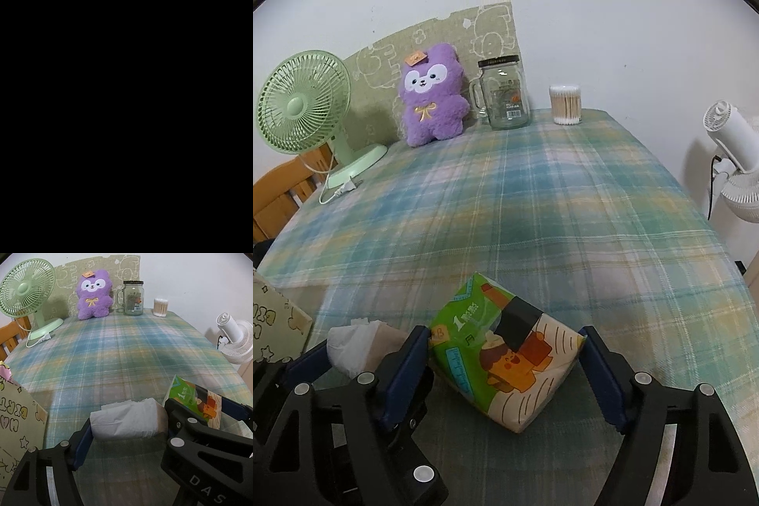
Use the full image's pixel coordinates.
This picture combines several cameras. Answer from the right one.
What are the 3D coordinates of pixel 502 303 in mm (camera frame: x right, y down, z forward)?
(-2, 25, 116)

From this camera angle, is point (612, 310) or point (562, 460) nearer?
point (562, 460)

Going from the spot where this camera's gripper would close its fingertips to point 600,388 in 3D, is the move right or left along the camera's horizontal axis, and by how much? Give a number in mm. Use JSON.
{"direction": "right", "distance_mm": 37}

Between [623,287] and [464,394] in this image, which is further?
[623,287]

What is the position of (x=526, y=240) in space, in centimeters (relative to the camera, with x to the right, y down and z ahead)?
(1.6, -1.0, 18.9)

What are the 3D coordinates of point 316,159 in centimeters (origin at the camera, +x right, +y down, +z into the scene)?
(-53.5, -27.8, 48.8)

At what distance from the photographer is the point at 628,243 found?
0.17 meters

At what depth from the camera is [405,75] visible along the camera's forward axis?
35.7 cm

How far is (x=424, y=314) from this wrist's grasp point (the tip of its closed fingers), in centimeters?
6.5

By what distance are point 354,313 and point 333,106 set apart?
1.294ft

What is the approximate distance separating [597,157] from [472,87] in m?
0.32

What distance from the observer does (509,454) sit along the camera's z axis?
8.8cm

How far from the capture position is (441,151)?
1.229 ft

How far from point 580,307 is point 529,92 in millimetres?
484

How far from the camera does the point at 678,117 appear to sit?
415mm

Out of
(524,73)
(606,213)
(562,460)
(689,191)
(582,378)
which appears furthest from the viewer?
(689,191)

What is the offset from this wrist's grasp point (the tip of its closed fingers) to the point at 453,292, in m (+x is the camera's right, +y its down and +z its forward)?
(-0.037, -0.017, 0.039)

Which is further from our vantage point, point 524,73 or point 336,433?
point 524,73

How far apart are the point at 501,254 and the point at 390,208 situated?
0.17 meters

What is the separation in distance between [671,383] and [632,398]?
0.07 metres

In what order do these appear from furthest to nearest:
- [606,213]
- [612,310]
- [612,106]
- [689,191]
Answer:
1. [689,191]
2. [612,106]
3. [606,213]
4. [612,310]

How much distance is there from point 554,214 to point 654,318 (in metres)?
0.12

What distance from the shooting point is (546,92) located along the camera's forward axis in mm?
433

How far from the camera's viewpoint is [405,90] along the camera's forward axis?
0.37m

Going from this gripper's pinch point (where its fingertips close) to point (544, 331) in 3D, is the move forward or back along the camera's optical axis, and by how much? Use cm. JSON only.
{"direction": "back", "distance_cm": 2.3}

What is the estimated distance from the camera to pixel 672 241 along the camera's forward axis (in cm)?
16.2

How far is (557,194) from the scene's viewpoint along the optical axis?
225 millimetres
